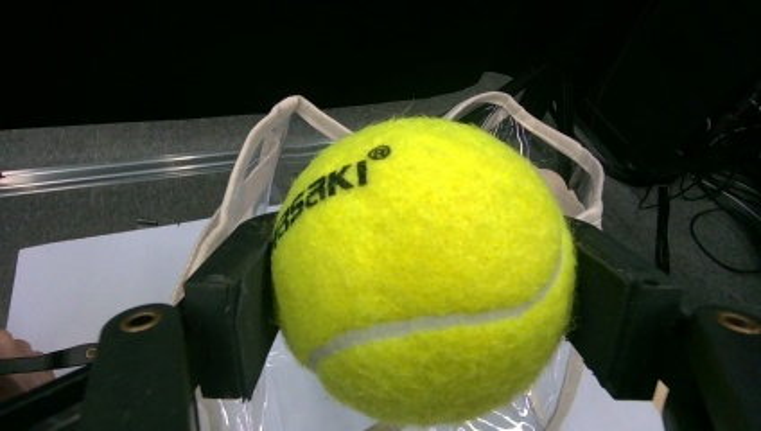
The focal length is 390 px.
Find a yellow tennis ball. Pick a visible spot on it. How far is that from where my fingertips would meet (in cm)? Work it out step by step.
Where the fingertips would meet: pixel (410, 238), depth ≈ 11.2 cm
Yellow tennis ball: pixel (422, 270), depth ≈ 6.3 cm
Ahead = object depth - fingertip depth = 6.3 - 11.2 = -4.9 cm
Right of the fingertips ≈ -0.2 cm
Down from the fingertips ≈ 0.2 cm
Distance = √(ahead² + right² + down²) = √((-4.9)² + (-0.2)² + 0.2²) = 4.9 cm
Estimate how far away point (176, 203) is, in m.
1.186
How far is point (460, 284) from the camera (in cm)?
6.2
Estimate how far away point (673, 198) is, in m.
1.452
